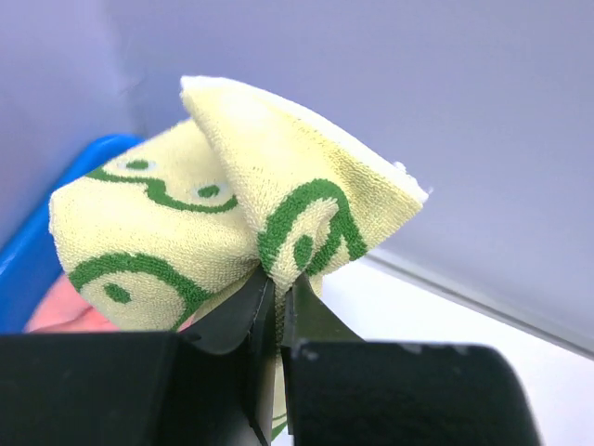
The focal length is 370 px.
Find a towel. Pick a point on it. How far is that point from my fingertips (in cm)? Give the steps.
Where the fingertips would meet: at (282, 269), depth ~ 14.9 cm
Towel: at (254, 181), depth ~ 12.2 cm
Forward = object depth - fingertip depth = 12.2 - 14.9 = -2.7 cm
Right of the fingertips ~ -0.8 cm
Down from the fingertips ~ -3.2 cm
Distance = sqrt(forward**2 + right**2 + down**2) = sqrt((-2.7)**2 + (-0.8)**2 + (-3.2)**2) = 4.3 cm
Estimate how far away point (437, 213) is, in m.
0.484
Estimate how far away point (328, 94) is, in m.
0.374
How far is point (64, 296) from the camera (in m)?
0.449
